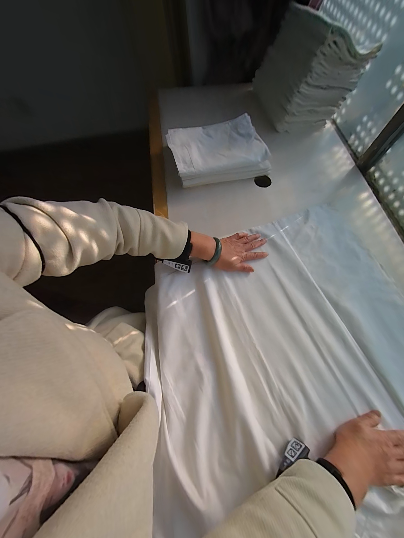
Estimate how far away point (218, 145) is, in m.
0.55
